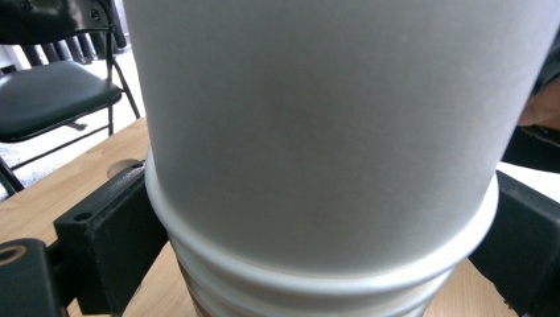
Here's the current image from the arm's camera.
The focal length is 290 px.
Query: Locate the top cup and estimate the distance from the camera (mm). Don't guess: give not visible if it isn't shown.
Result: (330, 118), 40 mm
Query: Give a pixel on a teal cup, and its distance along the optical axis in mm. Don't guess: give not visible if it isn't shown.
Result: not visible
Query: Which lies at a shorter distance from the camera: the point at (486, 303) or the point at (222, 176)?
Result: the point at (222, 176)
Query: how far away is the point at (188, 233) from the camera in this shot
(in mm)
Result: about 61 mm
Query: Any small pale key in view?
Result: nope
